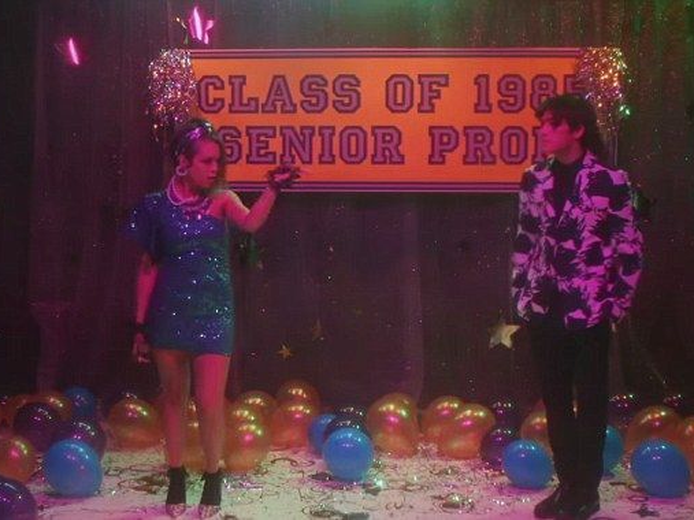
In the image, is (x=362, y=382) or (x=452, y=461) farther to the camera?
(x=362, y=382)

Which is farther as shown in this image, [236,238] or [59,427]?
[236,238]

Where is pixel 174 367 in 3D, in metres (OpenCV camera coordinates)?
(-0.66, 0.41, 3.82)

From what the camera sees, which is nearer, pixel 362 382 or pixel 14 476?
pixel 14 476

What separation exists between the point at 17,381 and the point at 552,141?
3.74 m

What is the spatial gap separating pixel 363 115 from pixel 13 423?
2.41 m

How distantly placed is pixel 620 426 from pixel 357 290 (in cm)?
164

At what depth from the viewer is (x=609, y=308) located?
3550 mm

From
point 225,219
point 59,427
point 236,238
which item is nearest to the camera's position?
point 225,219

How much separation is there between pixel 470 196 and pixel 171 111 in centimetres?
173

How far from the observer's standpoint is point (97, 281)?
570cm

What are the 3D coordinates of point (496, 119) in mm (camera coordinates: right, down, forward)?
(811, -763, 5335)

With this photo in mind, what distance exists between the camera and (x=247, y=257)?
4.03m

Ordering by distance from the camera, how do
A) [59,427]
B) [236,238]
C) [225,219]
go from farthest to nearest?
[236,238], [59,427], [225,219]

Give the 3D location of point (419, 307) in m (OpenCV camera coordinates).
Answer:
(0.41, 0.27, 5.57)

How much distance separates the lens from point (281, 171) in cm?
360

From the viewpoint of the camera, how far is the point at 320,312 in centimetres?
569

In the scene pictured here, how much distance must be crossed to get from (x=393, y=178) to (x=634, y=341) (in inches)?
63.9

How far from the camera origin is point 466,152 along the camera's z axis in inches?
211

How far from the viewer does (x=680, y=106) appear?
5.31 m

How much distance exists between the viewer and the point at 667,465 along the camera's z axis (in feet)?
13.1

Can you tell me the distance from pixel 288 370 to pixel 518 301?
228 centimetres

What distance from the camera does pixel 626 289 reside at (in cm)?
357
